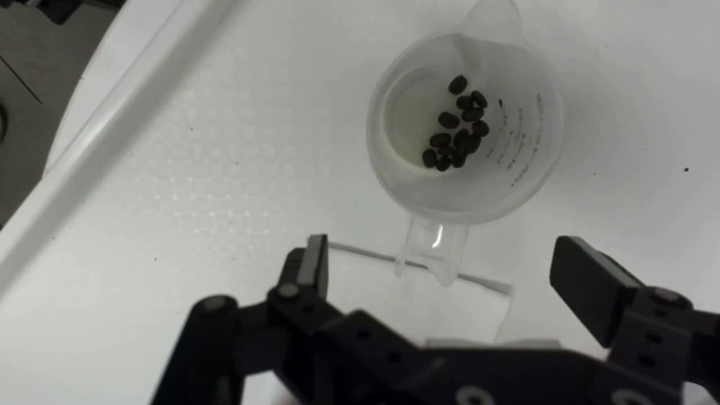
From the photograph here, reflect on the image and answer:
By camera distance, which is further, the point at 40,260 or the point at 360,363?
the point at 40,260

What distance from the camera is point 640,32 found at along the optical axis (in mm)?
237

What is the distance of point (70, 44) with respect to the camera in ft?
3.493

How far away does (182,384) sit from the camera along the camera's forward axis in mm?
83

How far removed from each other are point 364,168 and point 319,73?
64 mm

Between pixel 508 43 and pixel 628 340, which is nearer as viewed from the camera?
pixel 628 340

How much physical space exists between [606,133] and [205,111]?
0.246 meters

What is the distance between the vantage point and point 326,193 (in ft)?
0.884

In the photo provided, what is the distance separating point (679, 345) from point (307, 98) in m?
0.216

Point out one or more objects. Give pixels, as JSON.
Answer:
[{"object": "clear jar", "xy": [461, 199]}]

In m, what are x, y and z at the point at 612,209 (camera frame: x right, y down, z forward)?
(0.161, 0.004, 0.264)

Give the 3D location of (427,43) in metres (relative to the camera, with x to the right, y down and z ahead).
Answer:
(0.039, -0.093, 0.240)

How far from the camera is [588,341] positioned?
0.287m

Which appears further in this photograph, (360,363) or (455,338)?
(455,338)

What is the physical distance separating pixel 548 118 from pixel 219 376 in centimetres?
16.5

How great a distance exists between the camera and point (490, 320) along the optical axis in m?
0.284

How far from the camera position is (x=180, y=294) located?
29.0cm

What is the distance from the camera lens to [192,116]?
257mm
